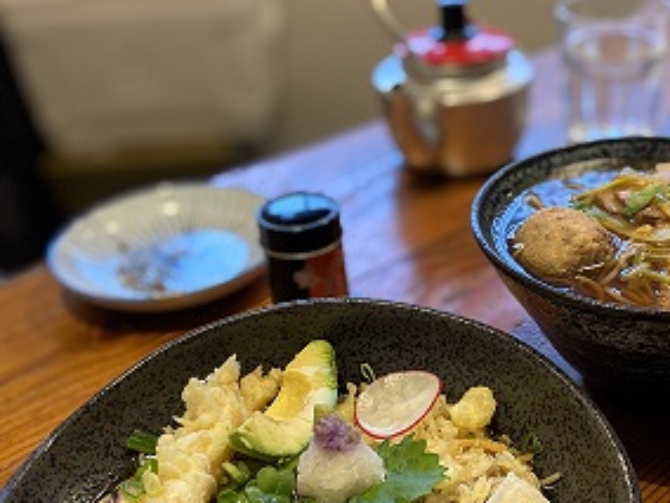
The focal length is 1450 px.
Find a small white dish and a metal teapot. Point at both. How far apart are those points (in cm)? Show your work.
Small white dish: pixel (161, 249), depth ≈ 98.3 cm
Metal teapot: pixel (449, 81), depth ≈ 104.2 cm
Offset in the image plane ≈ 23.1 cm
Depth offset = 104.2 - 98.3 = 5.9 cm
Distance = √(offset in the image plane² + depth offset²) = √(23.1² + 5.9²) = 23.8 cm
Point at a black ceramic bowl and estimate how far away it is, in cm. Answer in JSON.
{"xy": [657, 331], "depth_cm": 71.6}
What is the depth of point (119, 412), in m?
0.744
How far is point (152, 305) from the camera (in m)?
0.909
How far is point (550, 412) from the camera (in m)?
0.732
